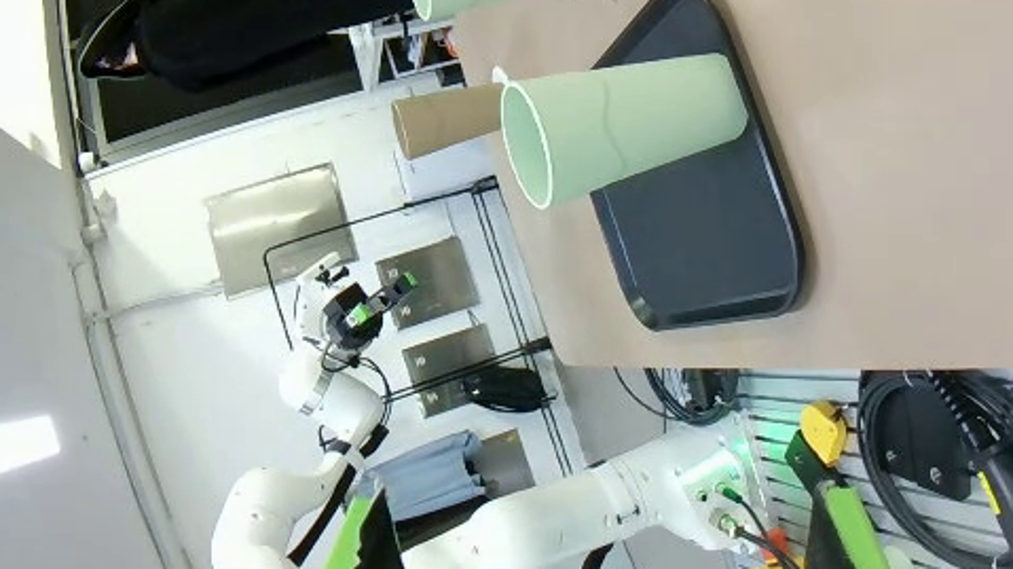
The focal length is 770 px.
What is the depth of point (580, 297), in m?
1.02
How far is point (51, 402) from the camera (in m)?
2.67
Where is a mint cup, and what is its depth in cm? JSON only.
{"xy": [580, 132], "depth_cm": 47.1}
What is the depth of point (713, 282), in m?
0.66
